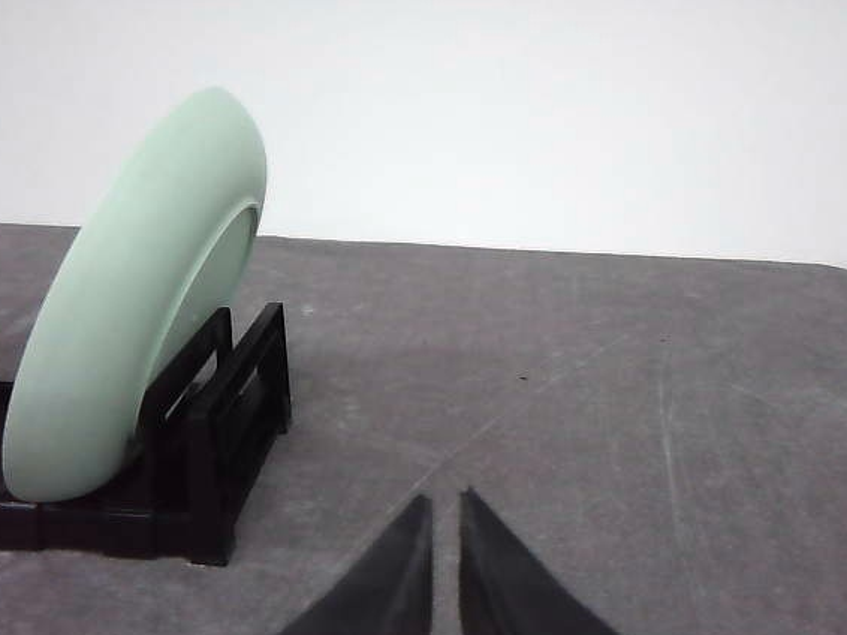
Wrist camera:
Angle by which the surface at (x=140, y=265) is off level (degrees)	84
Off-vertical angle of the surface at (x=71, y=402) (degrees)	12
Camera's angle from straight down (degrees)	66
